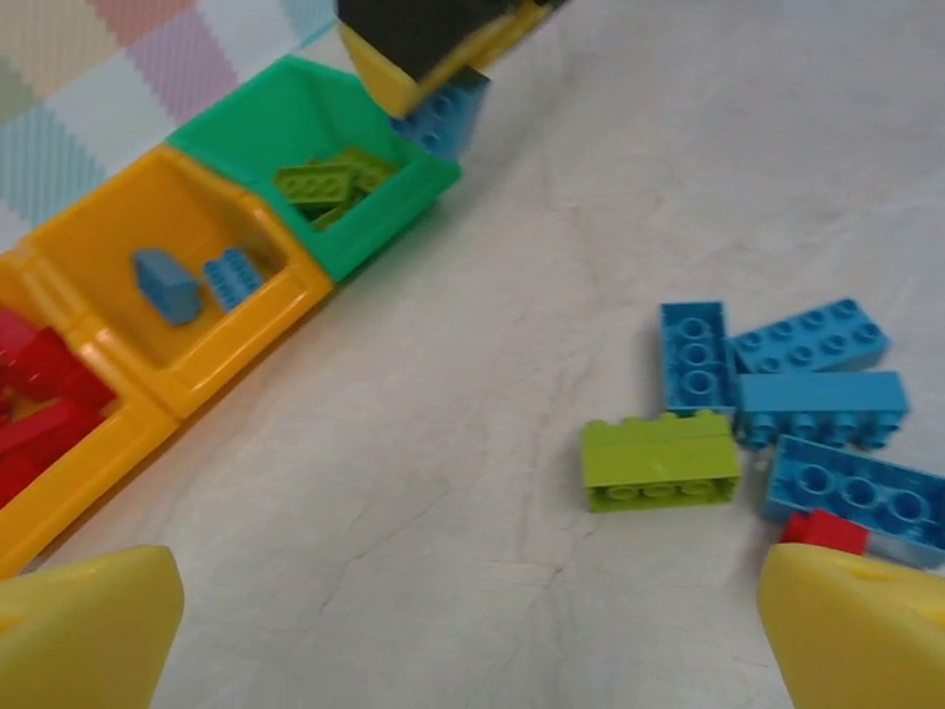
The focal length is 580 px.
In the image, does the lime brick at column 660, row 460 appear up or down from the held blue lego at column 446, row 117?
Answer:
down
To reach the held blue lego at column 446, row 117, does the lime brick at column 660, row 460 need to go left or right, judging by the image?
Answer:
left
